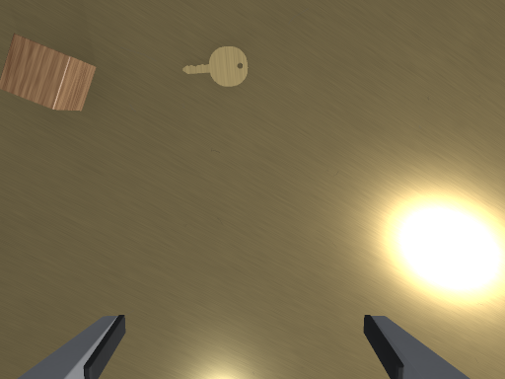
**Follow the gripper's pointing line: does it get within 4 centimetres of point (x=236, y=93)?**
nope

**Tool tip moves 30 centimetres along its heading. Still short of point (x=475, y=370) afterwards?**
nope

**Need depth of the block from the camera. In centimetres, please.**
21.9 centimetres

